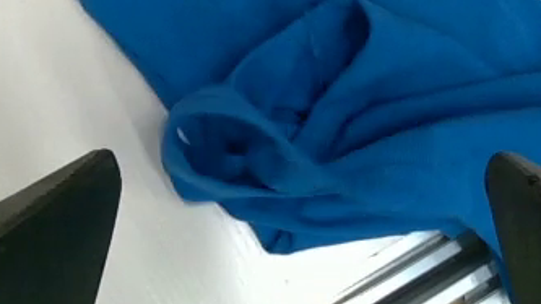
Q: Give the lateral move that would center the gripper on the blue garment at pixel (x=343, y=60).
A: Right: 1.6 centimetres.
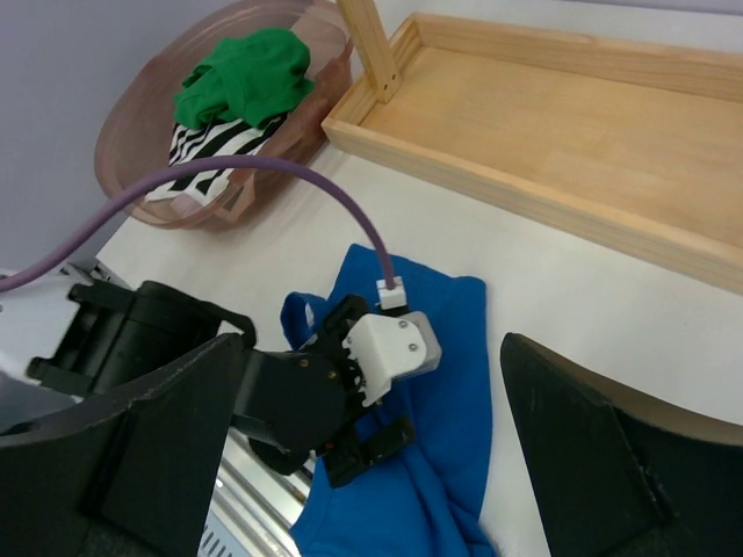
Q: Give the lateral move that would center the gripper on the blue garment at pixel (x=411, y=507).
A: Right: 3.3 centimetres.
